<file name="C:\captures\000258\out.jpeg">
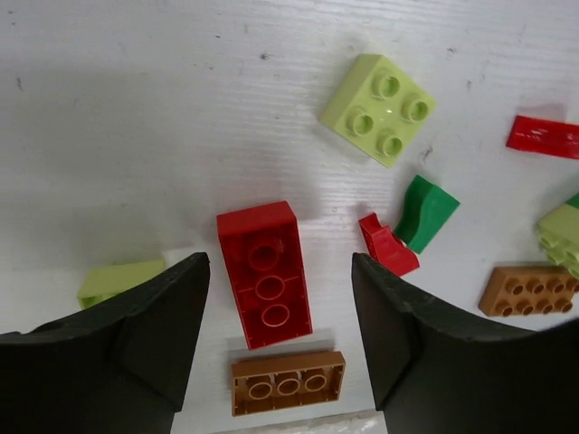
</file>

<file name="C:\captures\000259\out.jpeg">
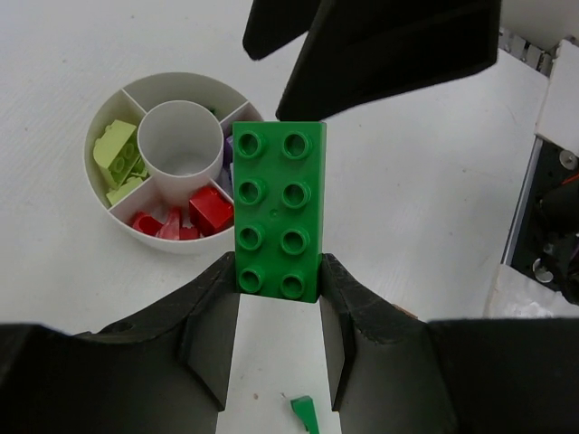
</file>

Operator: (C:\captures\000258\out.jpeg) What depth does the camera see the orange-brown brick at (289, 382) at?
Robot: Its depth is about 20.4cm.
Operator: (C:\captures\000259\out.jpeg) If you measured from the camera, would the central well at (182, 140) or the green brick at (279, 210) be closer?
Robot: The green brick is nearer the lens.
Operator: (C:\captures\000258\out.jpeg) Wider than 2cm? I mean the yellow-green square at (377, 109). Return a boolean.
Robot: true
